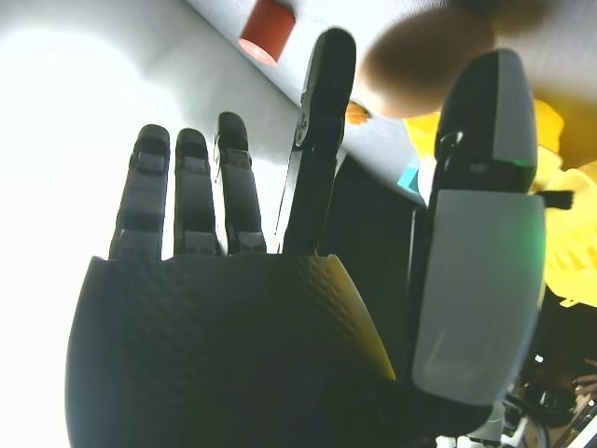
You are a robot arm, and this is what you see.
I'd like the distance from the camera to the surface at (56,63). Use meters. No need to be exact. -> About 0.24 m.
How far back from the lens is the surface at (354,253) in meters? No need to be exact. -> About 0.73 m.
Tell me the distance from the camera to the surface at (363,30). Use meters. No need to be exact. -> About 0.17 m.
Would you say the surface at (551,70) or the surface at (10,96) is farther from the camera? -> The surface at (10,96).
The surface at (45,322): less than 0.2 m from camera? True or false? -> False.
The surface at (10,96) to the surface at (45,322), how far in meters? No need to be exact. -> About 0.23 m.
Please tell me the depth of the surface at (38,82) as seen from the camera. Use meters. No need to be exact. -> About 0.24 m.
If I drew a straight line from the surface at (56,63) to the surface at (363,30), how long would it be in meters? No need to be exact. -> About 0.26 m.
